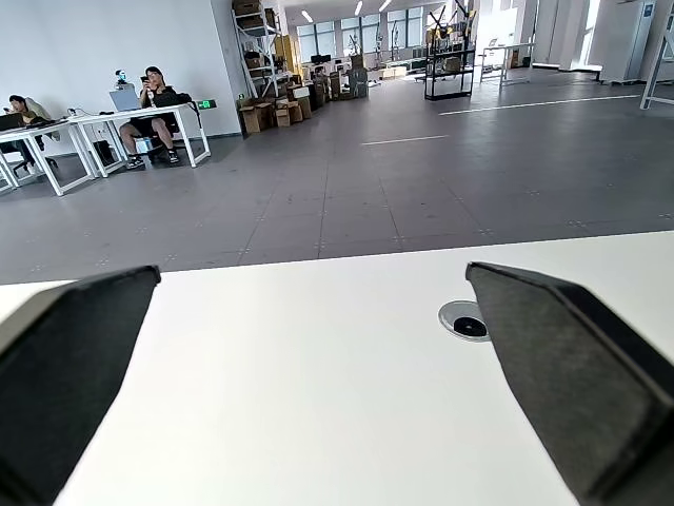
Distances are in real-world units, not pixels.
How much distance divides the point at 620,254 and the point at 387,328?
347mm

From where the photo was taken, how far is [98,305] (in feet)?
0.240

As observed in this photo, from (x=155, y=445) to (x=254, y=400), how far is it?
0.088 metres

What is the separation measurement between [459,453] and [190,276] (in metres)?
0.474

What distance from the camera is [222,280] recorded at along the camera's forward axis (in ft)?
1.695

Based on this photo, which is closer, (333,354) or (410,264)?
(333,354)

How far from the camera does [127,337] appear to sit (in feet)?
0.276

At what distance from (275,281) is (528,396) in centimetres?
44.2

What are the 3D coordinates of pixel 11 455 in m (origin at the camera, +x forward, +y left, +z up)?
(0.048, 0.050, -0.029)

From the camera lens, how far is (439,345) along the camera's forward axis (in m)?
0.337

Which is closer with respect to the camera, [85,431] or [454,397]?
[85,431]

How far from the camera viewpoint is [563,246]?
472mm

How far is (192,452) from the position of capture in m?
0.267

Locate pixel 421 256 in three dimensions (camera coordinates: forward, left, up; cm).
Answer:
(50.0, -13.3, 1.9)

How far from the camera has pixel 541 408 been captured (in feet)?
0.218

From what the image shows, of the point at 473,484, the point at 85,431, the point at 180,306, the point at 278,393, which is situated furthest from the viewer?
the point at 180,306

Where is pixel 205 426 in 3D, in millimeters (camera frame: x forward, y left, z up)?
(288, 118, -142)

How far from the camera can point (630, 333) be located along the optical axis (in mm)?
52

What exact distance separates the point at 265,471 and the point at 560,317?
25.6 centimetres

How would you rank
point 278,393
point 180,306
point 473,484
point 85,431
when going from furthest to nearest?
1. point 180,306
2. point 278,393
3. point 473,484
4. point 85,431

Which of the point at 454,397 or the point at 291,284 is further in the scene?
the point at 291,284

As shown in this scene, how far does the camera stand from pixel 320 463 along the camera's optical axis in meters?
0.247

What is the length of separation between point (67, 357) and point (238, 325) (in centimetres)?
36.0
